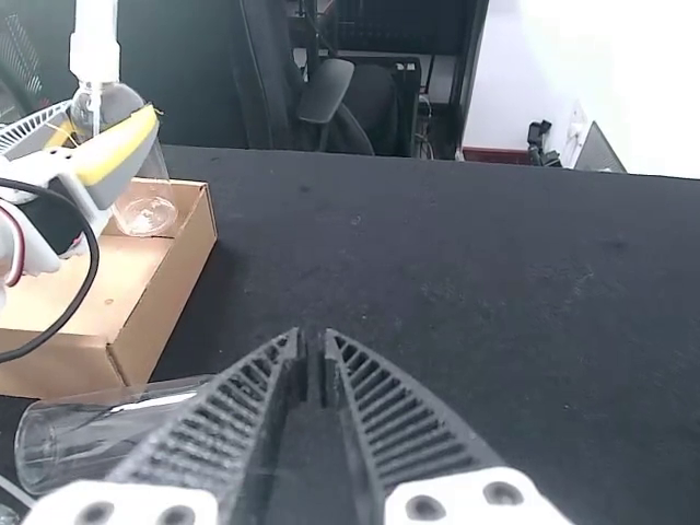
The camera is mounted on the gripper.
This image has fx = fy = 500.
What's the distance to the spot at pixel x=237, y=85 from the camera position, in inches? Answer: 26 inches
From the viewpoint of this shot, is the spot at pixel x=314, y=430 under 20 inches away? Answer: yes
distance from camera to the spot at pixel x=278, y=307, in inches? Answer: 12 inches
Report the point-to-point distance between the spot at pixel x=108, y=280 and the spot at pixel x=237, y=85. In inches, please. Answer: 16 inches
What's the z-distance of the spot at pixel x=454, y=178 from the camera, in inches? Answer: 17 inches
So how far is the spot at pixel x=454, y=178 from the spot at pixel x=314, y=430, in inches? Answer: 10 inches
Along the viewing direction, how far away is the spot at pixel x=523, y=216, in inches? Answer: 15 inches
Depth reading at the spot at pixel x=108, y=280, in inches? Answer: 13 inches
